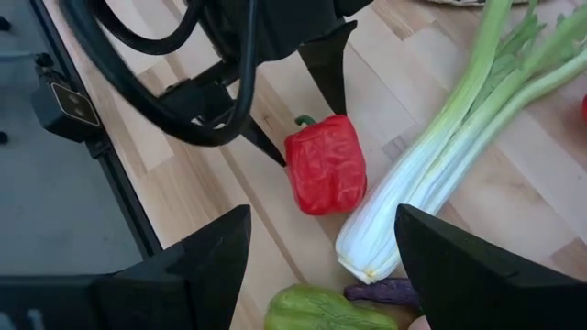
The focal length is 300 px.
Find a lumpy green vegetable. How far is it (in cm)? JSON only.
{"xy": [308, 307], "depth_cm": 22.3}
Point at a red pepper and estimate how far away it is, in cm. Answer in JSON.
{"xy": [326, 168], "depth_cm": 22.8}
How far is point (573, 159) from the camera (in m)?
0.264
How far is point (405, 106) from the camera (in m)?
0.296
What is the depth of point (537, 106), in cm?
27.9
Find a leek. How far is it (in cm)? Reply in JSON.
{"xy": [518, 70], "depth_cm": 25.4}
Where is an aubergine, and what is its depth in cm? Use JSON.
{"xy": [392, 291], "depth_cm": 23.8}
